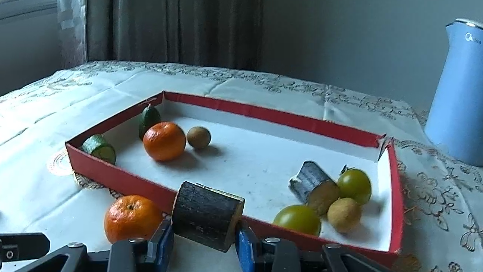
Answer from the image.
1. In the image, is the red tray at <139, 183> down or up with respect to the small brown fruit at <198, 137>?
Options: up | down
down
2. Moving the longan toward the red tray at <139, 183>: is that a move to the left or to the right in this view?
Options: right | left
left
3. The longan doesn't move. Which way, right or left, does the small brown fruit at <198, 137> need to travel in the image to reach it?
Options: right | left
right
